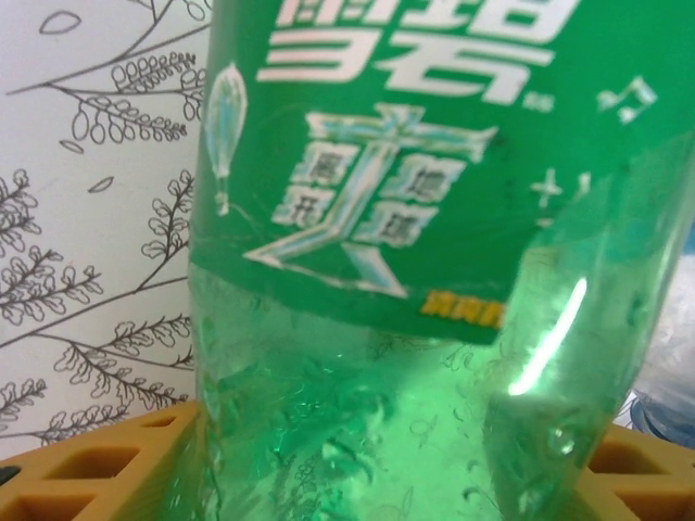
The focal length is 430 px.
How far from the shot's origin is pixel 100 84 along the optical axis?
7.5cm

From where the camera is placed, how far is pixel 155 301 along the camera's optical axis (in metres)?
0.086

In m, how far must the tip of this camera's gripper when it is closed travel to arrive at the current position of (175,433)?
0.037

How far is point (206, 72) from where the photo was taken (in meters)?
0.077

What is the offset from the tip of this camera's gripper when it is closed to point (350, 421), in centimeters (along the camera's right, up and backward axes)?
(-0.1, 1.3, 3.5)

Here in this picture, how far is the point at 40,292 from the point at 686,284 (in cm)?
16.1

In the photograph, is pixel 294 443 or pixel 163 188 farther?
pixel 163 188

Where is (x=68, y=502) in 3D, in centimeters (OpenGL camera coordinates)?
(-3.8, -3.4, -5.9)

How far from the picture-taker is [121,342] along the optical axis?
0.087m

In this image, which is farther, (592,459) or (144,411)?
(144,411)

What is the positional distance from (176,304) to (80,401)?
2.8 cm

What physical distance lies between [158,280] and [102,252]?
0.011m

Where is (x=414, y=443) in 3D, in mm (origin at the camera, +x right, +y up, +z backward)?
(10, -25, -59)

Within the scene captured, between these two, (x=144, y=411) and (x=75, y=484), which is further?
(x=144, y=411)

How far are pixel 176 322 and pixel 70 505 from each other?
0.036 m

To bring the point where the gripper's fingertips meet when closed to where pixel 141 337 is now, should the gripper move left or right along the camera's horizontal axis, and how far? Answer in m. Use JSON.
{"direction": "left", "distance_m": 0.043}

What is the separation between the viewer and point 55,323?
0.272 feet

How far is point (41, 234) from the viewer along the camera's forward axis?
0.079m

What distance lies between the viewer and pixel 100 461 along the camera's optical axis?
0.073 m

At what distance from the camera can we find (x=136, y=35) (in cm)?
7.5

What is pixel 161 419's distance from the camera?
3.22 inches

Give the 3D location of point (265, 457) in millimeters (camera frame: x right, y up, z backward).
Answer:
(-11, -29, -63)

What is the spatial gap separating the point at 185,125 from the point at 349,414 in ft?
0.196
